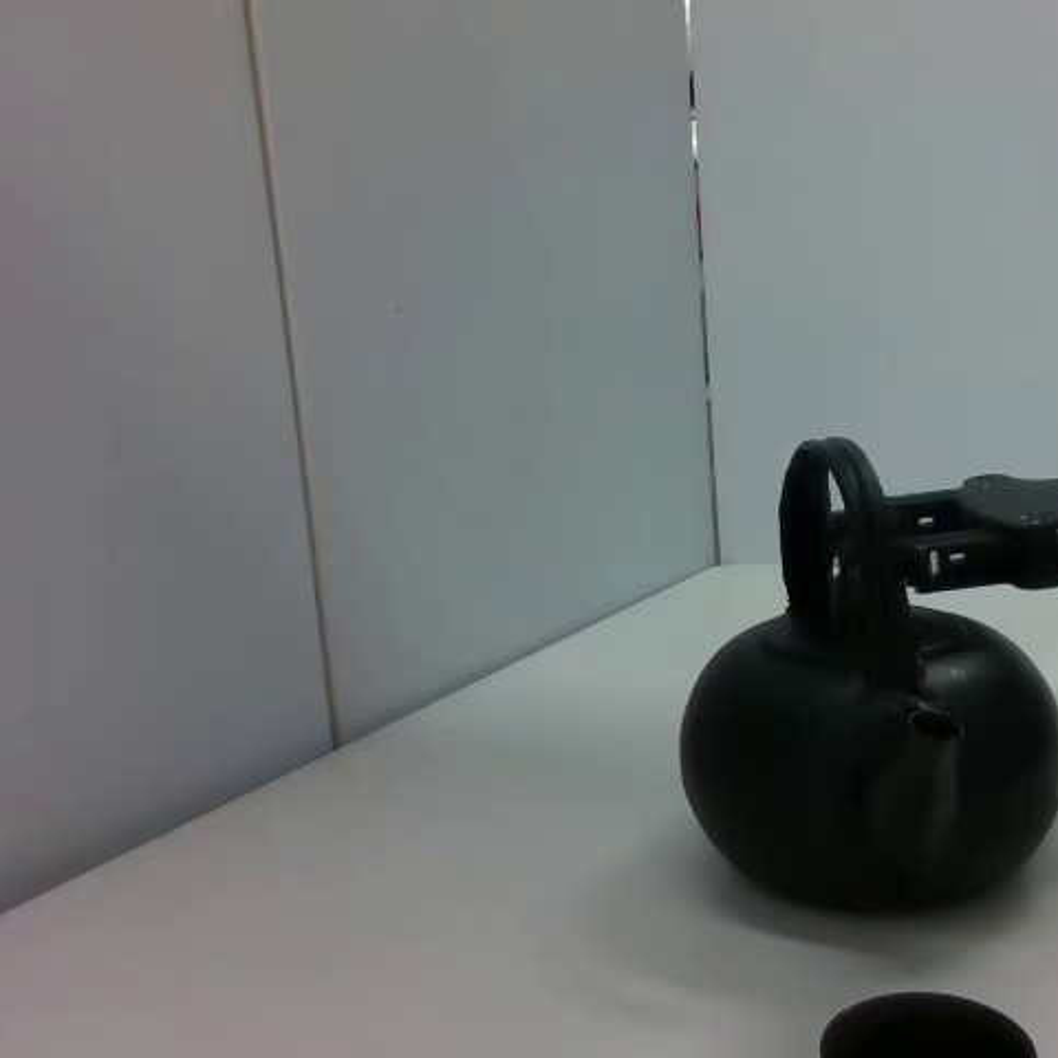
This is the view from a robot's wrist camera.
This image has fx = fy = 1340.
Q: If arms enter from the left and right edges of the photo and the nearer arm always does the grasp, should the right arm take the teapot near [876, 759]?
A: Yes.
Q: If the handle were shoved to the right across the picture, would it head toward the edge or the middle?
A: The edge.
